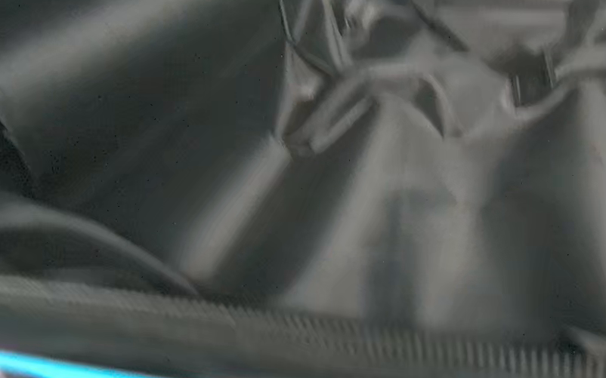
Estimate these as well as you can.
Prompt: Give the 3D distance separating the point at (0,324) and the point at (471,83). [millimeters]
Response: 298 mm.

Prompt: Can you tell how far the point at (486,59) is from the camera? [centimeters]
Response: 35.2 cm.

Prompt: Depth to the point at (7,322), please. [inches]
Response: 4.7 in.

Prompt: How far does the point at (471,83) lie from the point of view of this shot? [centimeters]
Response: 34.0 cm.

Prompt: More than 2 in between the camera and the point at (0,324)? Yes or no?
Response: Yes.

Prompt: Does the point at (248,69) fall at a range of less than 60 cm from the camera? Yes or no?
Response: Yes.

